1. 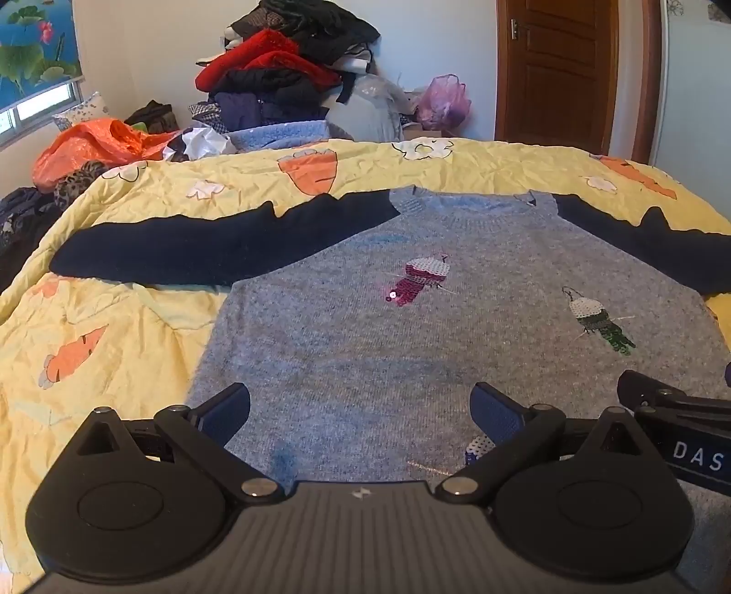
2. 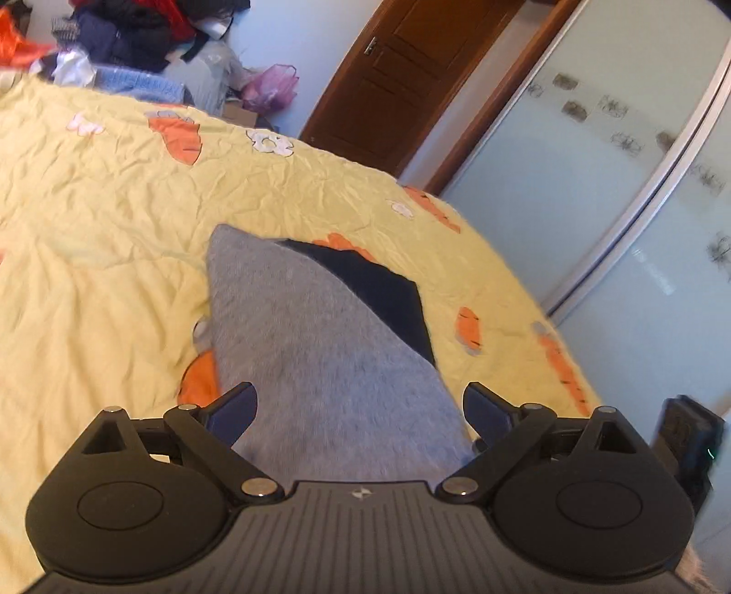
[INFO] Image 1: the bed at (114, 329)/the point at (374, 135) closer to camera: The bed at (114, 329)
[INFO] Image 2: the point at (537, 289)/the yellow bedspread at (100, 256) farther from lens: The point at (537, 289)
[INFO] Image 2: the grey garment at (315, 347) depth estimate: 0.25 m
